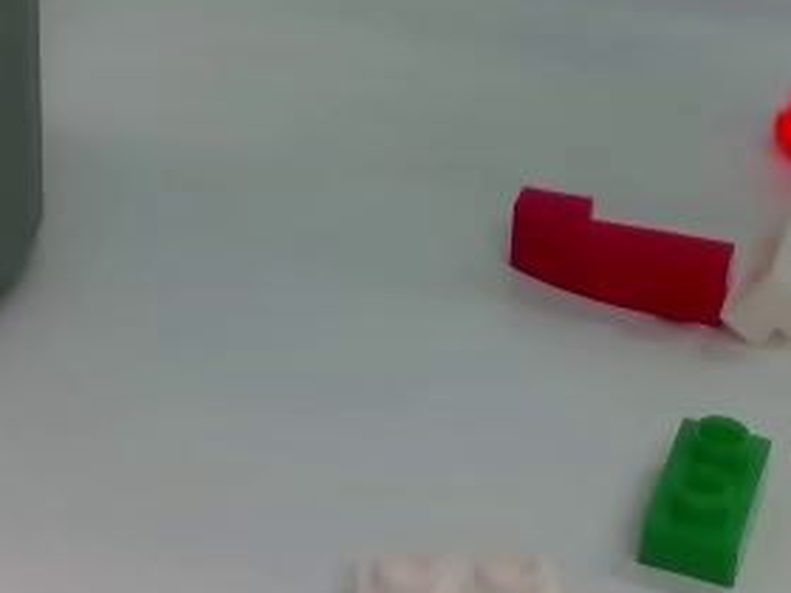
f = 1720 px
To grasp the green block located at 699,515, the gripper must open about 0.015 metres.
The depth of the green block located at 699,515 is 0.280 metres.
